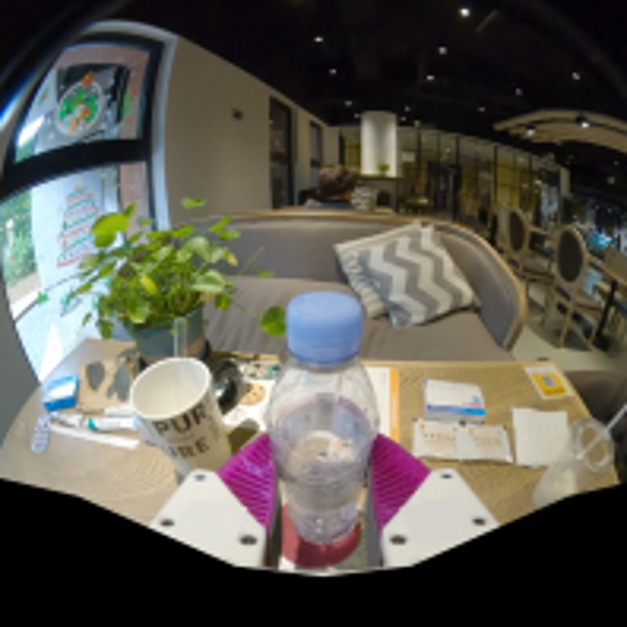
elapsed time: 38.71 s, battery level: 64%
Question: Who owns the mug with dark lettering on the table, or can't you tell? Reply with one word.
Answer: Unknown

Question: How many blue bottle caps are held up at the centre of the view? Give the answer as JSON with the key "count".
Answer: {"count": 1}

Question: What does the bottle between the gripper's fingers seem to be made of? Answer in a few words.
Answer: Clear plastic

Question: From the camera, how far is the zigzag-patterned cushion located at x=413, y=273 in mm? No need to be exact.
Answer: 1032 millimeters

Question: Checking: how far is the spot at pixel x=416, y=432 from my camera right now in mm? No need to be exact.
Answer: 326 millimeters

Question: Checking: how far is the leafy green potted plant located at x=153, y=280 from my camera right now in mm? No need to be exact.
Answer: 338 millimeters

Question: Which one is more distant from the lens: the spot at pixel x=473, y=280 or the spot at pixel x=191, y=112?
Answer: the spot at pixel x=191, y=112

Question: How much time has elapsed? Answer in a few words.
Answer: 38.71 s

